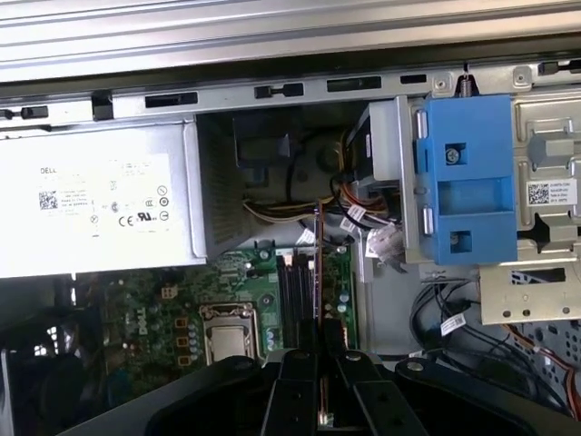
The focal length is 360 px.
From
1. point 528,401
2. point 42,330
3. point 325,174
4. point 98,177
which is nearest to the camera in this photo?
point 528,401

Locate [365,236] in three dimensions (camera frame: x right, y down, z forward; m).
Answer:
(0.069, 0.014, 0.335)

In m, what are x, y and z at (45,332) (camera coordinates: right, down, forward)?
(-0.162, 0.073, 0.234)

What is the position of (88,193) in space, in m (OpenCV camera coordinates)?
(-0.110, -0.016, 0.194)

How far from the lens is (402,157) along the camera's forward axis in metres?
0.180

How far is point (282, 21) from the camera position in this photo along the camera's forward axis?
0.560 ft

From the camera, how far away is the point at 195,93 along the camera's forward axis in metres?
0.179

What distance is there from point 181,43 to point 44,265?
0.141 m

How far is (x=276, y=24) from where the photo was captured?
0.171 metres

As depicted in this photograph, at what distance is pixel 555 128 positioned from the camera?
0.590 ft

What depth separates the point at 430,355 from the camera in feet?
1.047

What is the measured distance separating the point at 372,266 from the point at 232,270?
0.431 feet

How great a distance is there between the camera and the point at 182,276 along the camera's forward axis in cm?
33.9

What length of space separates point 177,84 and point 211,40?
0.089ft

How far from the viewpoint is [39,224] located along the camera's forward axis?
19.6cm

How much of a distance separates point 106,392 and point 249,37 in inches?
11.68

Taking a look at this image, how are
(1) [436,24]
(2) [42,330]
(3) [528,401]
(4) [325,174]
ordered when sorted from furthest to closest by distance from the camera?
(4) [325,174], (2) [42,330], (1) [436,24], (3) [528,401]

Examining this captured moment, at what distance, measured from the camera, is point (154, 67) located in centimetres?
17.5

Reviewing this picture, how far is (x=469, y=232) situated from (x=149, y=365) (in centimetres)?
31.2

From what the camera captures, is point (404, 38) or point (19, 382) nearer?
point (404, 38)

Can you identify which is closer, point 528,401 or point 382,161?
point 528,401

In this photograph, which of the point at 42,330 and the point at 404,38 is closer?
the point at 404,38

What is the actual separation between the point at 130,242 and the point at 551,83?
232 mm
